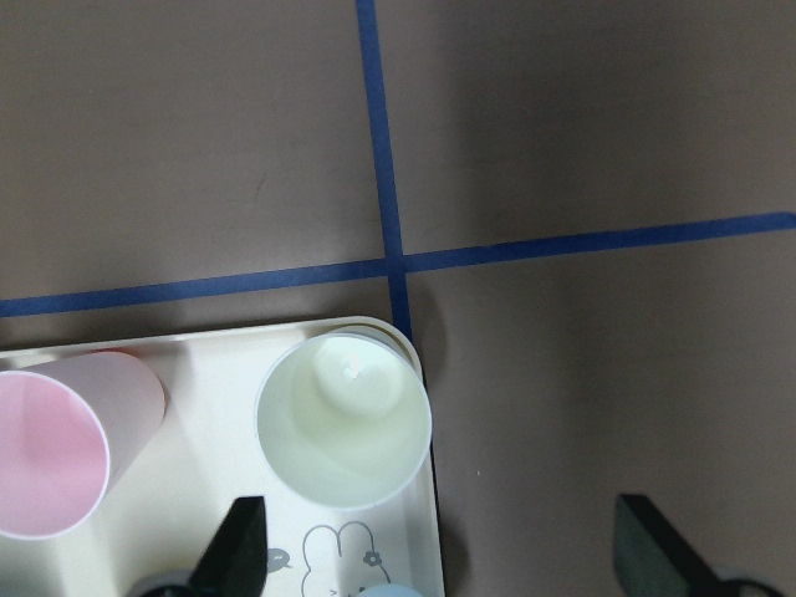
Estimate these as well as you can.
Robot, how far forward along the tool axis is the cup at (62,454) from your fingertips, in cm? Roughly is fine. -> About 13cm
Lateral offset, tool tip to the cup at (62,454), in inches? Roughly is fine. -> 7in left
